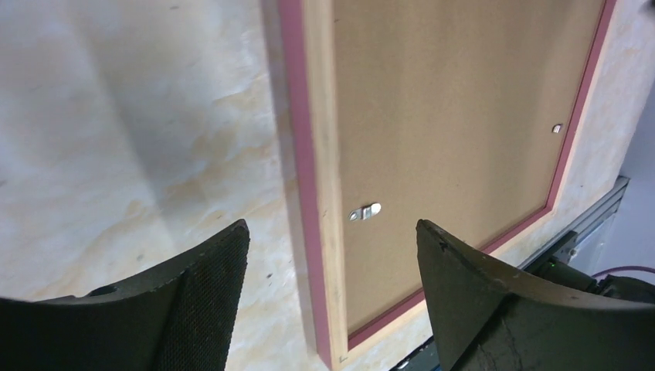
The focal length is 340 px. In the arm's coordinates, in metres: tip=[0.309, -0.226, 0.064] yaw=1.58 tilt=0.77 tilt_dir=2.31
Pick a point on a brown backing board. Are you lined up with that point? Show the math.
Brown backing board: at (460, 69)
Where the gripper would land if lowered vertically: (282, 193)
Error right in the picture ≈ 0.130 m
Error up in the picture ≈ 0.062 m
Picture right, in the arm's axes = (cos(yaw), sin(yaw)) = (cos(1.58), sin(1.58)) = (-0.009, 1.000)
Picture up, in the arm's axes = (-sin(yaw), cos(yaw)) = (-1.000, -0.009)
Move = error right × picture right + error up × picture up = 0.130 × (-0.009, 1.000) + 0.062 × (-1.000, -0.009) = (-0.063, 0.129) m
New position = tip + move = (0.309, -0.226) + (-0.063, 0.129) = (0.246, -0.097) m
Distance to move = √((-0.063)² + 0.129²) = 0.144 m
Lined up (within 0.02 m)? 0.144 ≥ 0.02, so no
